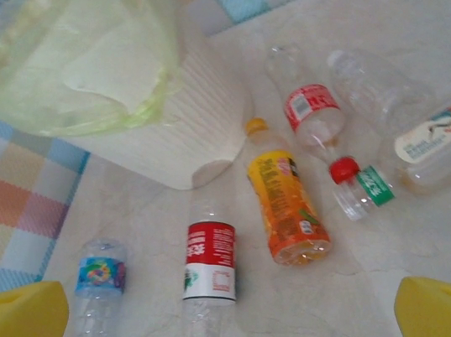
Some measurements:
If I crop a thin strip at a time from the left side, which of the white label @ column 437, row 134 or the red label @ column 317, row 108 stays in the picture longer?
the white label
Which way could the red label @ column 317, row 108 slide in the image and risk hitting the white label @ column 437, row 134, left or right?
right
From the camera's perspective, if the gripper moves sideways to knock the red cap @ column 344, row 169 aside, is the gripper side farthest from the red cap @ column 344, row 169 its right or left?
left
